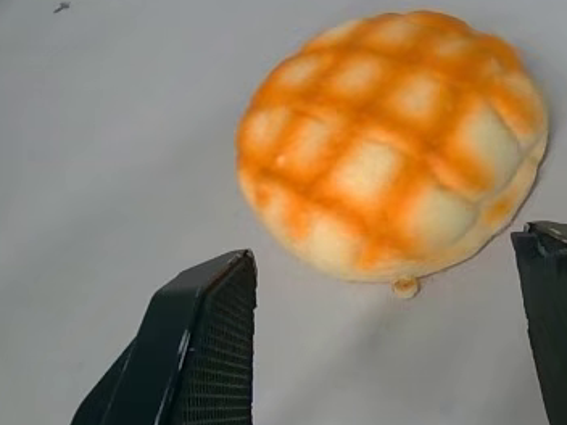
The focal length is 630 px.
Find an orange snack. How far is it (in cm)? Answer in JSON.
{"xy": [392, 142], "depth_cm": 17.5}
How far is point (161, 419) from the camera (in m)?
0.062
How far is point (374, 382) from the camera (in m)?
0.175
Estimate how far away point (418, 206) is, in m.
0.169
